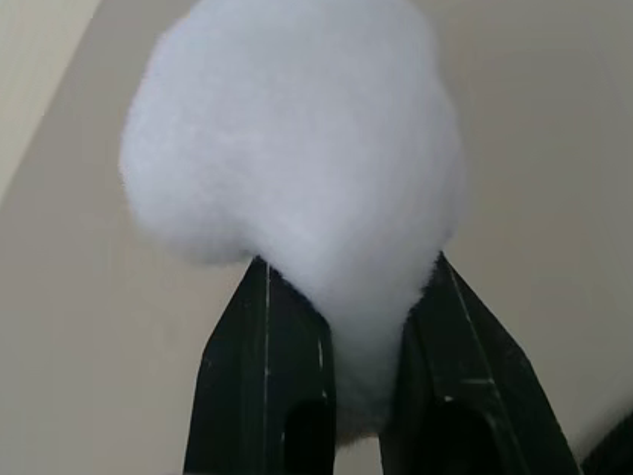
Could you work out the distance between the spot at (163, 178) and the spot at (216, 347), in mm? 23
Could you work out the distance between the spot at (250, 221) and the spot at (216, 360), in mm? 17
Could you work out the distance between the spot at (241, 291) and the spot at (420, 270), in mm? 20
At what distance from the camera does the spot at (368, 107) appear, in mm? 67
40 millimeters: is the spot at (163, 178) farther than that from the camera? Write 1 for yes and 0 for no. 1
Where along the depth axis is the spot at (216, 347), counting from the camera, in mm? 64
